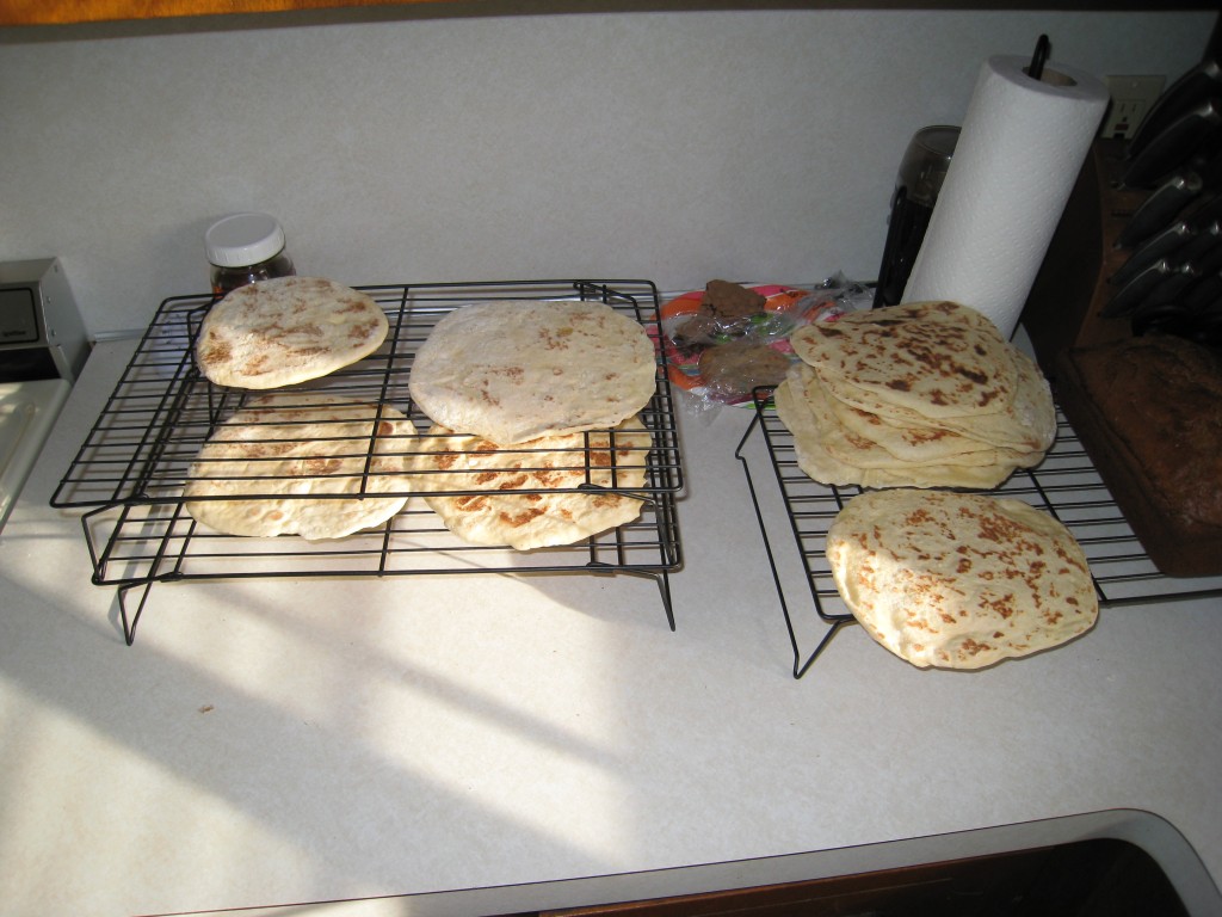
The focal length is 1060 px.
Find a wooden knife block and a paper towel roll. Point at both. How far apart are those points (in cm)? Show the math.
Wooden knife block: pixel (1081, 262), depth ≈ 87.1 cm
Paper towel roll: pixel (1007, 186), depth ≈ 81.5 cm
Offset across the image ≈ 9.6 cm
Depth offset = 87.1 − 81.5 = 5.6 cm
Straight-line distance = √(offset across the image² + depth offset²) = √(9.6² + 5.6²) = 11.1 cm
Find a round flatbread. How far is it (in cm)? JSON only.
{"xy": [960, 577], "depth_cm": 72.7}
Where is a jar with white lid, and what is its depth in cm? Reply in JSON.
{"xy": [246, 251], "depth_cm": 84.8}
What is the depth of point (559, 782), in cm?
69.3
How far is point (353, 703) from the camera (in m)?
0.731
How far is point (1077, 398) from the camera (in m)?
0.852
